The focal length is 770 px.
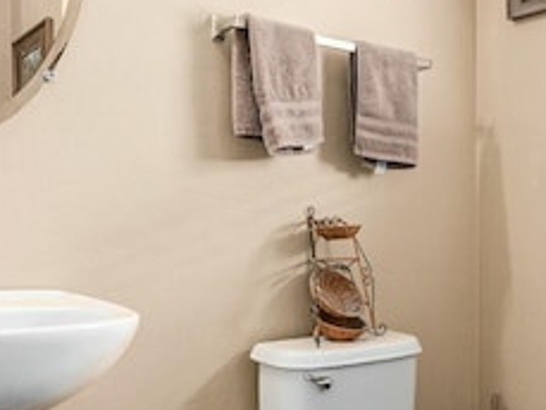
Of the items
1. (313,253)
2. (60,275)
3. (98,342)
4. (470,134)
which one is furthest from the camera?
(470,134)

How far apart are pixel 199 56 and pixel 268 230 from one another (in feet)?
1.39

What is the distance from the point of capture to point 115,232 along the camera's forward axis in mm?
1637

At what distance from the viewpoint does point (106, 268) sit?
5.32 feet

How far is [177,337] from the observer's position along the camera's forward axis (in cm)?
170

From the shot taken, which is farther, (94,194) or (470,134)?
(470,134)

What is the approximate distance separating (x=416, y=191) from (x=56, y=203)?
3.20 ft

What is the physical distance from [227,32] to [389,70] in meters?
0.43

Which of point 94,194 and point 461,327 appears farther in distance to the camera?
point 461,327

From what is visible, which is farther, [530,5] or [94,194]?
[530,5]

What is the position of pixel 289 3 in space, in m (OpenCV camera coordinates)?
(0.05, -0.48, 1.90)

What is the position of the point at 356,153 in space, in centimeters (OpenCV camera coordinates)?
(22, -13, 194)

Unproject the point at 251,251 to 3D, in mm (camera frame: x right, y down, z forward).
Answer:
(-44, 112, 1813)

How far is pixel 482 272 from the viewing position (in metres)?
2.21

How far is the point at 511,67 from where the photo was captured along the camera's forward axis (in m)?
2.14

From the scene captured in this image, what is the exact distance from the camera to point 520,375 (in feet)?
6.78

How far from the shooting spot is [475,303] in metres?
2.22

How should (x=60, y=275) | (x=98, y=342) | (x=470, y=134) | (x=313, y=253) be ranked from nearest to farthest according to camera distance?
(x=98, y=342) → (x=60, y=275) → (x=313, y=253) → (x=470, y=134)

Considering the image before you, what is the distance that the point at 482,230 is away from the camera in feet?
7.25

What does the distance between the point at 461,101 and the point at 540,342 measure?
0.73 metres

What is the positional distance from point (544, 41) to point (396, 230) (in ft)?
2.12

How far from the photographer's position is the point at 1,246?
4.96 ft

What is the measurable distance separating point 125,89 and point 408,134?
2.36ft
